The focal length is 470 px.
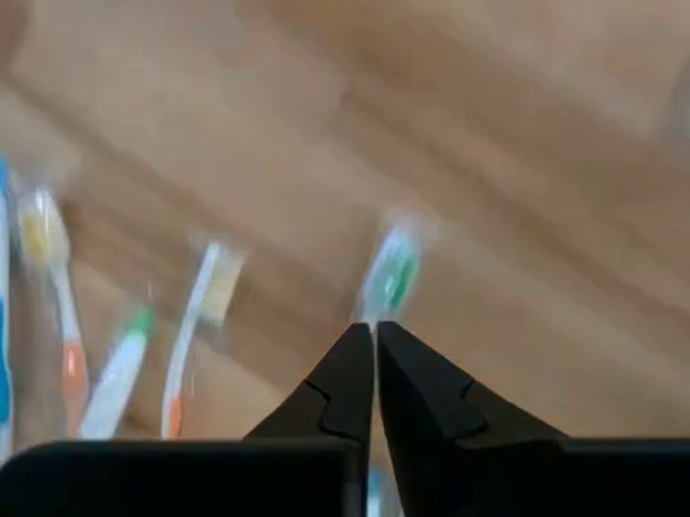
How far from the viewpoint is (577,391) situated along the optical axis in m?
0.185

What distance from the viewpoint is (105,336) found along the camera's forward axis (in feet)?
0.674

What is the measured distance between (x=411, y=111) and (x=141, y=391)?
0.167 meters

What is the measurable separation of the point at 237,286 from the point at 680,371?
0.178 meters

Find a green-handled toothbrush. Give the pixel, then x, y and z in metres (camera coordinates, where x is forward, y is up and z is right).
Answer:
[390, 277], at (0.190, -0.008, 0.018)

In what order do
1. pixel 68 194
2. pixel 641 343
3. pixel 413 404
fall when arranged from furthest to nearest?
pixel 68 194 > pixel 641 343 > pixel 413 404

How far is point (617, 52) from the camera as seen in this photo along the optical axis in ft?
0.567

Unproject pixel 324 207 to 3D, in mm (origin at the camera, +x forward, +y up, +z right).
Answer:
(191, 21, -9)

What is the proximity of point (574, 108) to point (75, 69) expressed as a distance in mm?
205

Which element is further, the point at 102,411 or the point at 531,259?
the point at 102,411

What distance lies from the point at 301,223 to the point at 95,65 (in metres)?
0.112

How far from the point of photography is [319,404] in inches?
2.60

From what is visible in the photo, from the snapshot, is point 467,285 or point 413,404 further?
point 467,285

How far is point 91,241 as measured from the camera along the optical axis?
0.204m

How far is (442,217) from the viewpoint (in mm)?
186

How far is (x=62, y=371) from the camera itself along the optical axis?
211 mm

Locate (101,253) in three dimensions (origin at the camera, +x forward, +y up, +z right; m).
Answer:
(0.204, 0.002, -0.108)

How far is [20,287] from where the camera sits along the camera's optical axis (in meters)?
0.211
